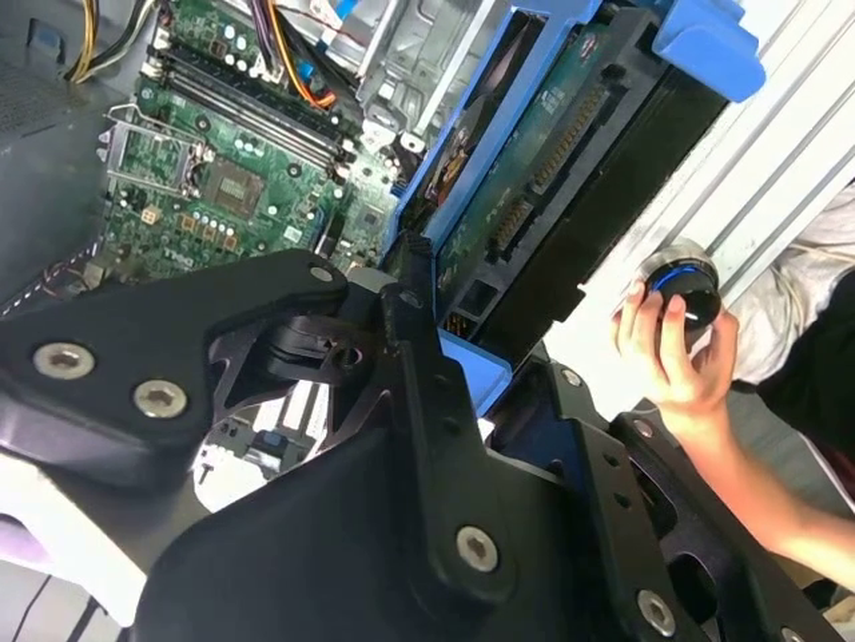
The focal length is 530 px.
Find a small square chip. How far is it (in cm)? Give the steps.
Location: (233, 187)
Opposite edges: (209, 176), (256, 200)
Size in the image = sqrt((256 - 209)^2 + (200 - 176)^2) = 53 px
Actual size: about 4.1 cm
Depth = focal length * actual size / size in the image = 530 * 4.1 / 53 = 41.0 cm
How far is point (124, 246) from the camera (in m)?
0.455
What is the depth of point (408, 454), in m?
0.074
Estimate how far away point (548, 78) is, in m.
0.123
